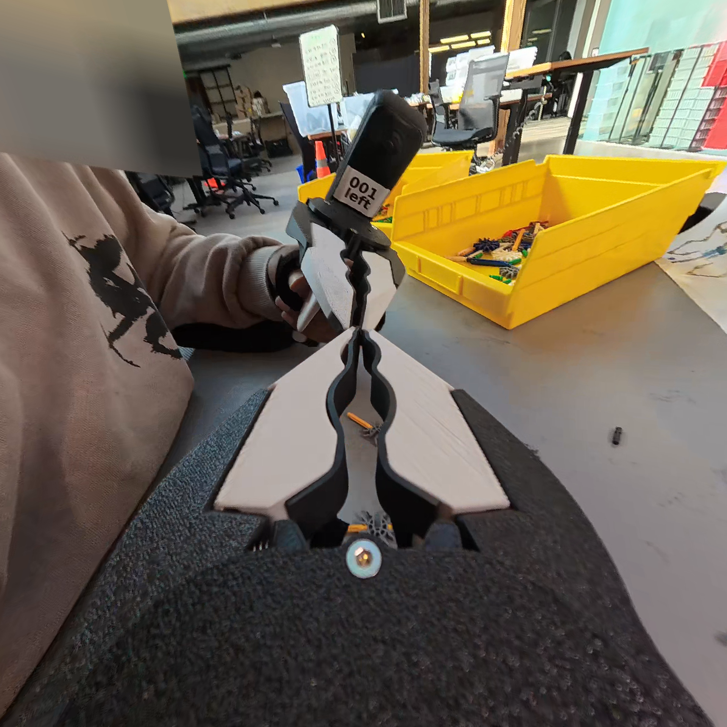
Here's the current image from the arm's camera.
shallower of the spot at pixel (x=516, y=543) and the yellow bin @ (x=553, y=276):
The spot at pixel (x=516, y=543).
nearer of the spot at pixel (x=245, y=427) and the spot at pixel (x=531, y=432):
The spot at pixel (x=245, y=427).
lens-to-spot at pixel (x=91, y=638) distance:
46 millimetres.
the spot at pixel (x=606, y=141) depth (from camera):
4296 millimetres.
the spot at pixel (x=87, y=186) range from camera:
270 millimetres.
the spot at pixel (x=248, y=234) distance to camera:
3186 millimetres.
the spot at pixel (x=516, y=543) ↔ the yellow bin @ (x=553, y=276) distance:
299 millimetres.
